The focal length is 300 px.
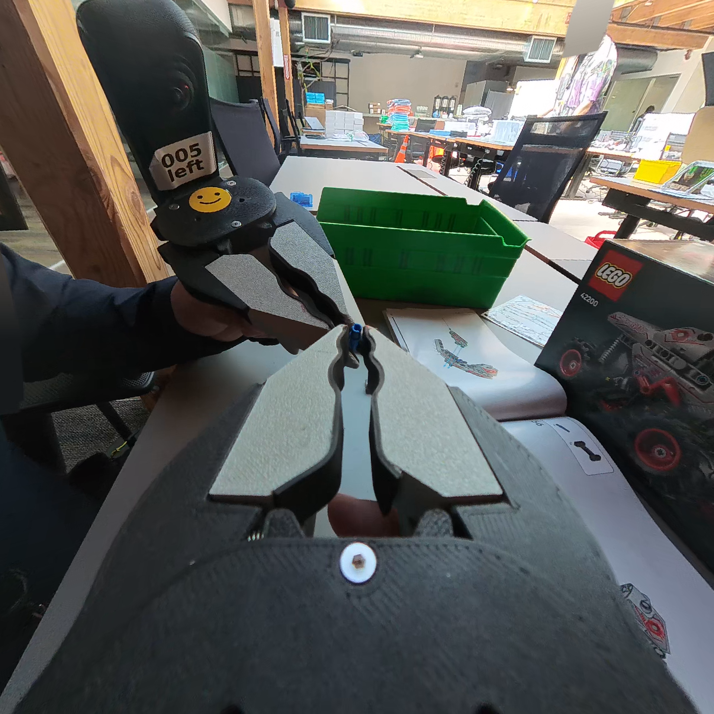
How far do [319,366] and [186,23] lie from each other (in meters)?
0.16

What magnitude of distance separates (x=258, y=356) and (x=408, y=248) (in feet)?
0.72

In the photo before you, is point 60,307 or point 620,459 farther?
point 60,307

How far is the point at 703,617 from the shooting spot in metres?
0.16

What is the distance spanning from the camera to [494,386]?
268 millimetres

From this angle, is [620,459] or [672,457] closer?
[672,457]

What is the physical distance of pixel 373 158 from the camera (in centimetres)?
287.5

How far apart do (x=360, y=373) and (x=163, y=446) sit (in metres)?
0.18

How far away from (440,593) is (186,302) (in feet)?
0.83

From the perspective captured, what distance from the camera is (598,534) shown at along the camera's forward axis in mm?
193

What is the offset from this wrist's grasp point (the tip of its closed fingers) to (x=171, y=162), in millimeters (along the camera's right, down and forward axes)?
(-105, -97, 18)

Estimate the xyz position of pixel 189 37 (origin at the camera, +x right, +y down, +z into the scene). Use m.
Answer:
(-0.072, -0.137, 0.129)

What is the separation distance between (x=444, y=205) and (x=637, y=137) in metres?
5.68

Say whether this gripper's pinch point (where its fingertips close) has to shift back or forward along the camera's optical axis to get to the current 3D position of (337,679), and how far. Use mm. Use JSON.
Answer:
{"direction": "back", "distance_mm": 114}

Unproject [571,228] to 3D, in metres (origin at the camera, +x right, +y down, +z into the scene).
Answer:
(2.507, -1.509, 3.509)

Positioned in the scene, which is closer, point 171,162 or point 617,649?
point 617,649

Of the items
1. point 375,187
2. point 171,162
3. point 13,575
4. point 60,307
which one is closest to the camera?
point 171,162

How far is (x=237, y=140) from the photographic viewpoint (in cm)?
110.4

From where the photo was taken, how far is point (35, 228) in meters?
2.58

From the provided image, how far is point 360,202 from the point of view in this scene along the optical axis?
52.2 centimetres

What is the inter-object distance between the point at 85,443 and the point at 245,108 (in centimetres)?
139.0

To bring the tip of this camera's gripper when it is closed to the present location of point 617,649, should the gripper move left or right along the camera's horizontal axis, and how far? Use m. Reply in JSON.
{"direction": "right", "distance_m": 0.039}

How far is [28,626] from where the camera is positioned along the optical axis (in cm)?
21.6

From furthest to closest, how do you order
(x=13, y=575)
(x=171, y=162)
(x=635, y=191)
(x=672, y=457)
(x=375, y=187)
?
(x=635, y=191) → (x=375, y=187) → (x=13, y=575) → (x=672, y=457) → (x=171, y=162)

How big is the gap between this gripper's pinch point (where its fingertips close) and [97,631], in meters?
0.13

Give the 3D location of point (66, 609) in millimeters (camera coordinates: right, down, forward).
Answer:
(-149, 129, 154)

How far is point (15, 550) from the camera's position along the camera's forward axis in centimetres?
23.1
